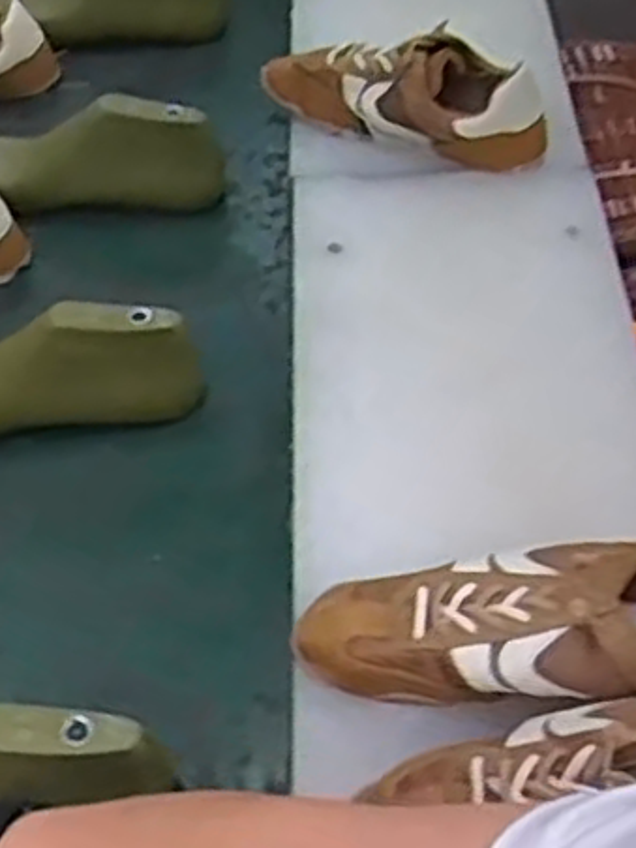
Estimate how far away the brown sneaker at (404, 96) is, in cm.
100.4
